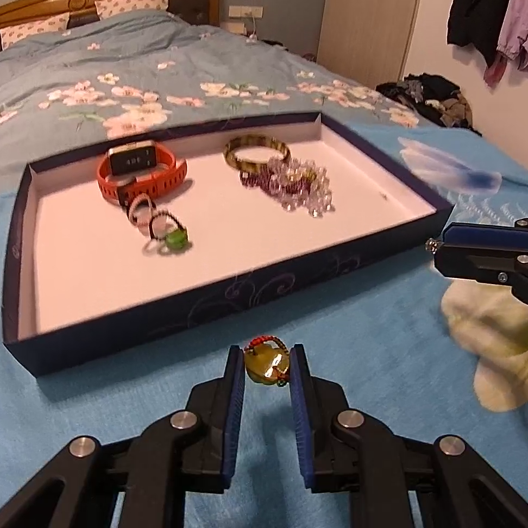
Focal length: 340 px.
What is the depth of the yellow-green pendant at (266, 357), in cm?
12.9
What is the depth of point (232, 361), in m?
0.106
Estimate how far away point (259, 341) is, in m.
0.125
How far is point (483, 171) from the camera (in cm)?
34.4
